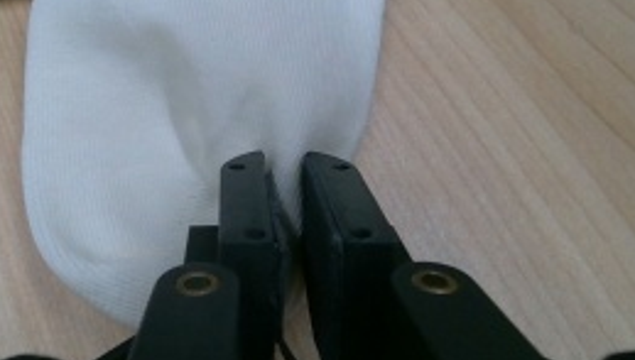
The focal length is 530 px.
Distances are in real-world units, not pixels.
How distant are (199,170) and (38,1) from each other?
0.051 m

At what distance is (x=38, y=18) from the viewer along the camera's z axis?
0.100 metres

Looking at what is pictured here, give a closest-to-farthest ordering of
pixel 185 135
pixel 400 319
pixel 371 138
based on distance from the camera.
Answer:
pixel 400 319 < pixel 185 135 < pixel 371 138

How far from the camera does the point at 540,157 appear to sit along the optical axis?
5.32 inches

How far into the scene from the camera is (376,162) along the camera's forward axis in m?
0.124

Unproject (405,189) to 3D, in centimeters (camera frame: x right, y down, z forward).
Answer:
(1.9, 0.2, 12.5)

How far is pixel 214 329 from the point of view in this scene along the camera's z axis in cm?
6.0

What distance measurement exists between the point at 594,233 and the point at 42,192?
0.393 ft

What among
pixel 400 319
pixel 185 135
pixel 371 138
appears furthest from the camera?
pixel 371 138

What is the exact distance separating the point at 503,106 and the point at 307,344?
78 millimetres

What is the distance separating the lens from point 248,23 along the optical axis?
10.3 cm

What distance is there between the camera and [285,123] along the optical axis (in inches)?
3.96

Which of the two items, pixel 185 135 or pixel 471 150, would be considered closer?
pixel 185 135

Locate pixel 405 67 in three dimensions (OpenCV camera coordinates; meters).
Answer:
(0.021, -0.028, 0.135)

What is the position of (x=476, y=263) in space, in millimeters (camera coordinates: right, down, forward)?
(34, 18, 123)

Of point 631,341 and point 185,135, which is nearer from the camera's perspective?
point 185,135

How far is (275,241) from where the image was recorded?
0.077 meters

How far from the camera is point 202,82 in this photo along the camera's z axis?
9.7cm

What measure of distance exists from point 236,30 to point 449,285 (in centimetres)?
6.2

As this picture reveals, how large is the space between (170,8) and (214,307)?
63 mm

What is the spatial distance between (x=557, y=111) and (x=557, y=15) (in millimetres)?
29

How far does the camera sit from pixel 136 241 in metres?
0.089

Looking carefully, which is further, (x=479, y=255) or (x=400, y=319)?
(x=479, y=255)
